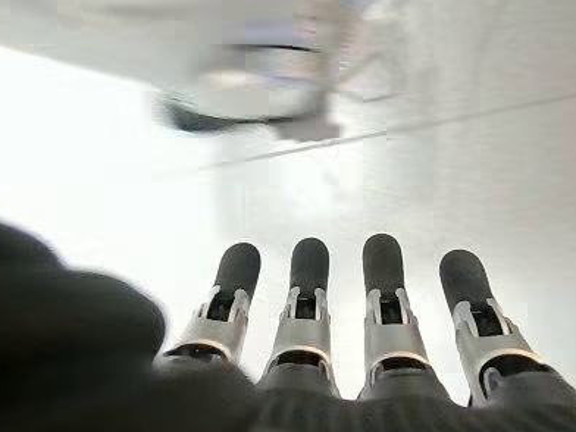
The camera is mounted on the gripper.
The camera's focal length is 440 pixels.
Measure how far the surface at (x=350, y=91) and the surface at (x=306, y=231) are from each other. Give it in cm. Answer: ~19.0 centimetres
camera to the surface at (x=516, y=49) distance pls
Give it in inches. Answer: Estimated at 20.9 inches.
